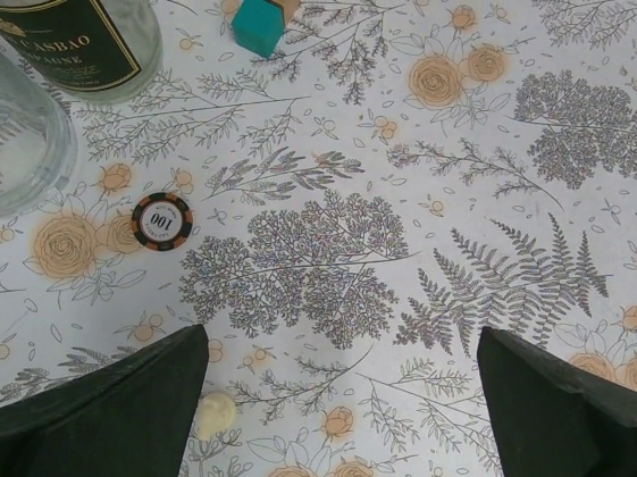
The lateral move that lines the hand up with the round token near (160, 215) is 123 mm left.
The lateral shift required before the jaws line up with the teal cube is 52 mm left.
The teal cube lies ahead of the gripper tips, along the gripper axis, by 254 mm.
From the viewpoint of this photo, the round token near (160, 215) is 323 mm away.
